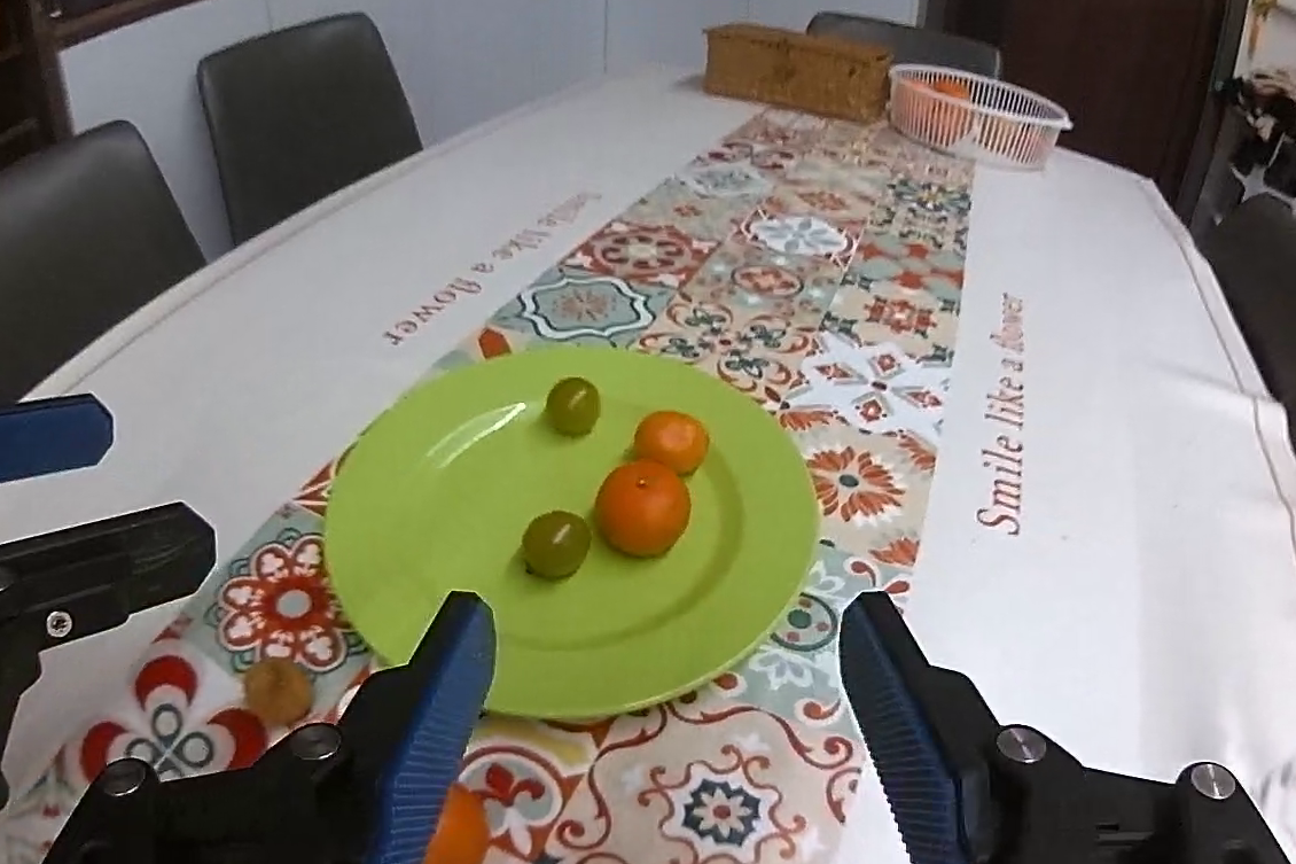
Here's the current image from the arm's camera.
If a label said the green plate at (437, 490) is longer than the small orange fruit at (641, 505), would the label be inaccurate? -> no
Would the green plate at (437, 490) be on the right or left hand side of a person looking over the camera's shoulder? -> left
